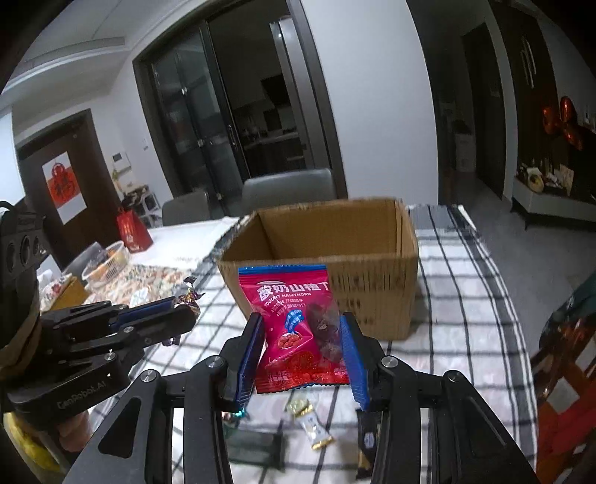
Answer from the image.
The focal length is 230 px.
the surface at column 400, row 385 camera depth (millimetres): 61
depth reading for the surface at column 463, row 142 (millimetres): 2343
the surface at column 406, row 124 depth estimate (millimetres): 1050
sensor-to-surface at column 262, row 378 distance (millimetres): 97
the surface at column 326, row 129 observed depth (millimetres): 1225
